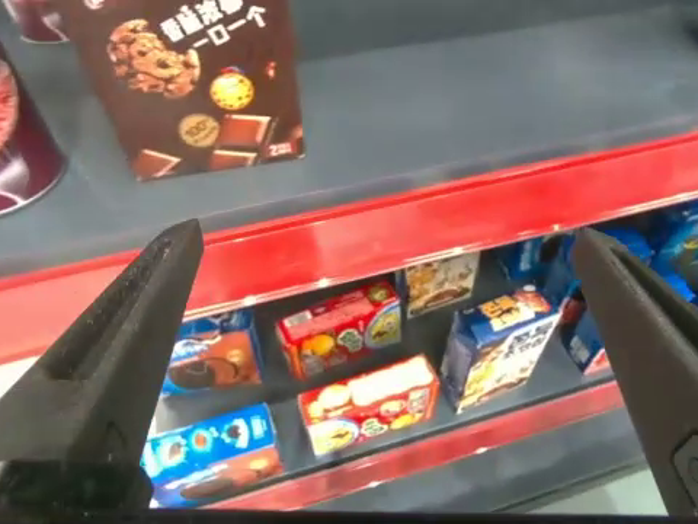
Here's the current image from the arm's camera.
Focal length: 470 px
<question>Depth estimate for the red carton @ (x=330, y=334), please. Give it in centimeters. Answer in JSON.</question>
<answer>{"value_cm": 60.2}</answer>
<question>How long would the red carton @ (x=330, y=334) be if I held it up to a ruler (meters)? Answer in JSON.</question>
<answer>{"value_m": 0.157}</answer>
